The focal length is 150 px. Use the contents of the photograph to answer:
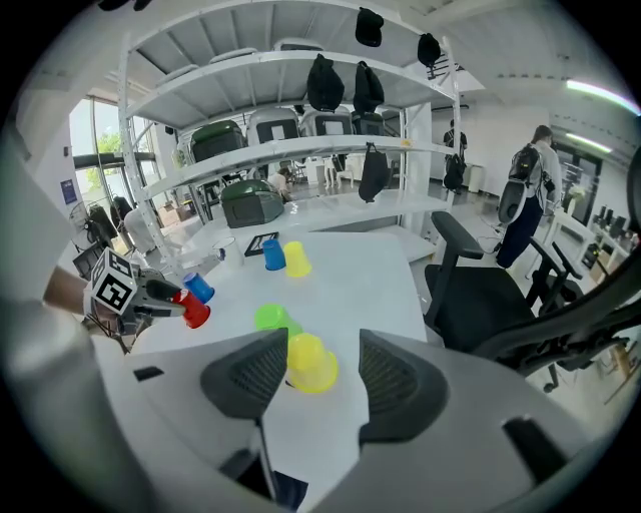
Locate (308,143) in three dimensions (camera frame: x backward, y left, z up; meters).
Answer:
(-0.555, 0.066, 0.482)

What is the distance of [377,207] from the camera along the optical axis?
88.1 centimetres

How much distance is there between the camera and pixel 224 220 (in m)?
0.992

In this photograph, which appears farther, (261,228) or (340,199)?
(340,199)

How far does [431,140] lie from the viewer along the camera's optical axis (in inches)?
43.56

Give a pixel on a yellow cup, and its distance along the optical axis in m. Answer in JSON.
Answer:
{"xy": [312, 362], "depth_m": 0.151}

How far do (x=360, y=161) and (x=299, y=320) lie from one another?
3827 millimetres

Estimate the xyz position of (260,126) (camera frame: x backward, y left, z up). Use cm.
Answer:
(-63.4, 34.5, 70.7)

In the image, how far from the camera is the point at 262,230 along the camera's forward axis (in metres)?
0.717

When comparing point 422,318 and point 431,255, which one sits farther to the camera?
point 431,255

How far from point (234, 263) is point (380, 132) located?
1228mm

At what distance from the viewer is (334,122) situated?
0.704 metres

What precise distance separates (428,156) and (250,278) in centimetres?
184.9

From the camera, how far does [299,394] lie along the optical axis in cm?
17.3

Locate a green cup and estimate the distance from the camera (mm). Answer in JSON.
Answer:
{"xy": [267, 319], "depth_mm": 205}

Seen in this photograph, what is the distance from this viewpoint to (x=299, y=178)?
466.7 centimetres

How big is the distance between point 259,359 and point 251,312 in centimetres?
27.3

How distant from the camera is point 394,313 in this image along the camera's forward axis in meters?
0.267

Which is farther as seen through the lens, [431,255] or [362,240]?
[431,255]
